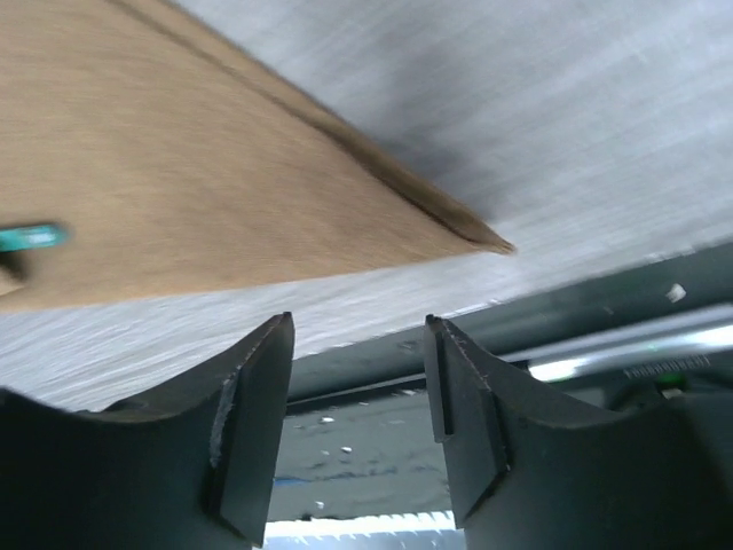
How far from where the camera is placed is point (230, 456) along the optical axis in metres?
0.079

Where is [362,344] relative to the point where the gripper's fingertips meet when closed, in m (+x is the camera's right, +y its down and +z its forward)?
(-0.001, 0.022, 0.107)

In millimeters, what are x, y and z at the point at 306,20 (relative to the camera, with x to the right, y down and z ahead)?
(-23, -94, 164)

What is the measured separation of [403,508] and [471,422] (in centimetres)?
26.1

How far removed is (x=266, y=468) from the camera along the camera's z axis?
0.348ft

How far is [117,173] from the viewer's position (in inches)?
8.77

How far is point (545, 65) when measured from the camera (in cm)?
15.3

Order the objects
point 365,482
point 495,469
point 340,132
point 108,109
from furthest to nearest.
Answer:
point 365,482 > point 108,109 > point 340,132 > point 495,469

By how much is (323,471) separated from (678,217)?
0.263 meters

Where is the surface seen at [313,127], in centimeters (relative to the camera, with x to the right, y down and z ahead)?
(-2.3, -6.1, 18.6)

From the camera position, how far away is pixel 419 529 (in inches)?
12.69

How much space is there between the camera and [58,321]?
0.303 m

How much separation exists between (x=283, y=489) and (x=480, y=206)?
10.67 inches

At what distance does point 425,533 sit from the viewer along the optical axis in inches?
12.74

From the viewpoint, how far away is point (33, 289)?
28.4 cm

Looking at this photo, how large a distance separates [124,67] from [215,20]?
51 millimetres

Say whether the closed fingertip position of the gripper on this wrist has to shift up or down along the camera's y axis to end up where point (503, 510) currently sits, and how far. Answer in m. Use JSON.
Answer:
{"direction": "down", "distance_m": 0.019}

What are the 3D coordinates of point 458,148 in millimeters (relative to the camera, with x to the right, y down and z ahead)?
(35, -49, 175)

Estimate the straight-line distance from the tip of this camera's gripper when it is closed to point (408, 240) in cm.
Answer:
6.6

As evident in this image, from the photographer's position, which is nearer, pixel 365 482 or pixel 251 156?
pixel 251 156

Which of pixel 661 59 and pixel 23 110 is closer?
pixel 661 59

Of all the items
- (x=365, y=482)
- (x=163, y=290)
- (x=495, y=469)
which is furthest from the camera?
(x=365, y=482)

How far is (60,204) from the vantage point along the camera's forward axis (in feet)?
0.796

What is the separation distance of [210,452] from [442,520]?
289mm

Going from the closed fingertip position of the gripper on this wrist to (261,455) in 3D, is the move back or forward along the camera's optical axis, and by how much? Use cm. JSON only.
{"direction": "back", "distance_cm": 4.7}

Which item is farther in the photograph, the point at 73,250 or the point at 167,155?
the point at 73,250

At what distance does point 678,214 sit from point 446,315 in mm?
104
